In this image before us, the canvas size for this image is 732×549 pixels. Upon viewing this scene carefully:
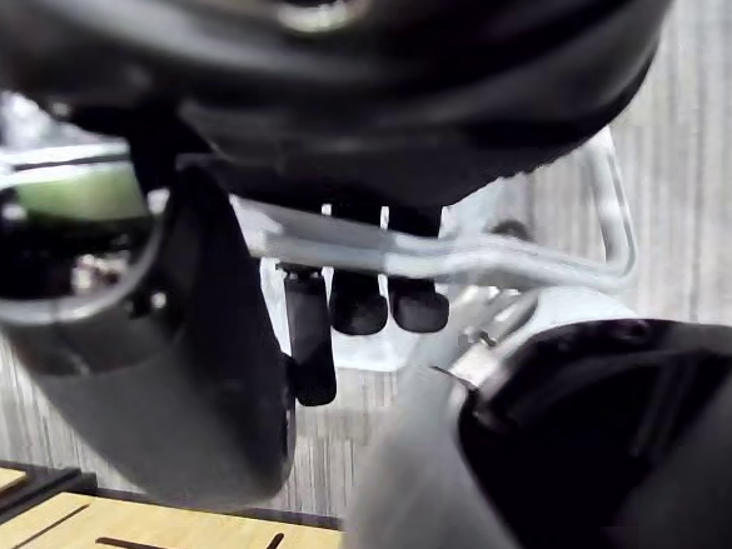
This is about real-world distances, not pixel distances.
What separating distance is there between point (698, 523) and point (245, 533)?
696 millimetres

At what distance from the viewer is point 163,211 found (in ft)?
0.156

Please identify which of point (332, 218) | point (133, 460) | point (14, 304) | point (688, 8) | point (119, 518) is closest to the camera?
point (14, 304)

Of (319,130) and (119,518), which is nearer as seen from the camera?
(319,130)

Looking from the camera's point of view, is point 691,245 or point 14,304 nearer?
point 14,304

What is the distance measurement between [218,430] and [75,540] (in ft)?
2.698

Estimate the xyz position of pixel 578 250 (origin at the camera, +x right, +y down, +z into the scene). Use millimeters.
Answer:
(311, -35, 552)

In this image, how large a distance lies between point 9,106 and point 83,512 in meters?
0.921

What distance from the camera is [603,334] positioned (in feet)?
0.298

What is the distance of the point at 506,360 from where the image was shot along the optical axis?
0.099 meters

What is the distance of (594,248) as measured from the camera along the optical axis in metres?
0.546

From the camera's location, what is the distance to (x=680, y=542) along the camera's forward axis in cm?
7.5

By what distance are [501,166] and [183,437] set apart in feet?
0.232

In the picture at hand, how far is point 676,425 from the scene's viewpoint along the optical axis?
3.79 inches

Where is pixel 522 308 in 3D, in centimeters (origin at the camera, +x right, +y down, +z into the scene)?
(5.0, 1.1, 12.0)

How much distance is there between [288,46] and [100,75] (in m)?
0.022

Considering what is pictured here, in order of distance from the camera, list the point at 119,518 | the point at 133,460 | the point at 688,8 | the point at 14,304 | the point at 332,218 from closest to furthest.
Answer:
the point at 14,304 → the point at 133,460 → the point at 332,218 → the point at 688,8 → the point at 119,518

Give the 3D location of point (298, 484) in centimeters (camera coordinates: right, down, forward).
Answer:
(-12.9, 39.9, 71.9)

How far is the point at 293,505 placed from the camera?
2.363ft

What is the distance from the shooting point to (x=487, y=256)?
9.5 cm

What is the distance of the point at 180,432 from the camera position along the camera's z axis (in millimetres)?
61

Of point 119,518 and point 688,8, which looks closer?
point 688,8

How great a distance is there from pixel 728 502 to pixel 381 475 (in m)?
0.086
